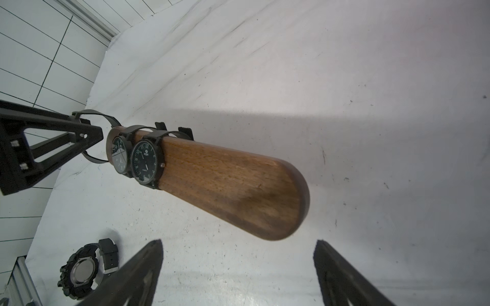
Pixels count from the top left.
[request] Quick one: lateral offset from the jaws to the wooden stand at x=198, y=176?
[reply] 38 millimeters left.
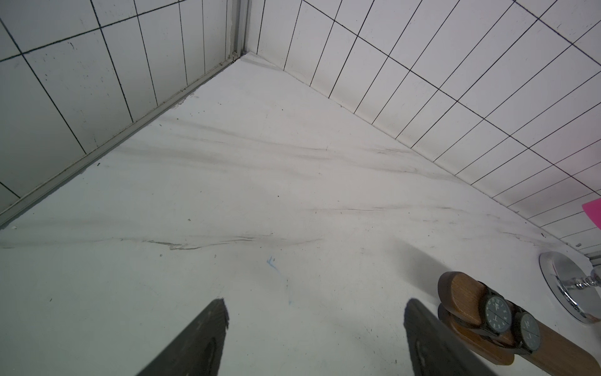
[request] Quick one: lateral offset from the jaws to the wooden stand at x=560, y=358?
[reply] 326 millimeters right.
